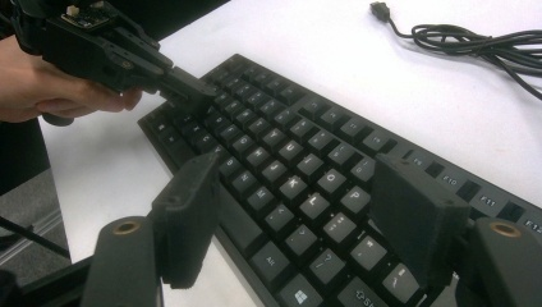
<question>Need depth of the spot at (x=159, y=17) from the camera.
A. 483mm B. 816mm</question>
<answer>A</answer>
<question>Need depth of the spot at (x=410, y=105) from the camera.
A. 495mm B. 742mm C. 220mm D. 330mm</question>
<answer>C</answer>
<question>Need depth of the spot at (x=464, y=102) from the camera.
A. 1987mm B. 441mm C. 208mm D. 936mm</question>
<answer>C</answer>
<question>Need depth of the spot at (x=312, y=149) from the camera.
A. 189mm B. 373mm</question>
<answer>A</answer>
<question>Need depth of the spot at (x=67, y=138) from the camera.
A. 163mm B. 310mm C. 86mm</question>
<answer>B</answer>
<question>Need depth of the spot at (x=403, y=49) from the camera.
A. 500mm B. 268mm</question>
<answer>B</answer>
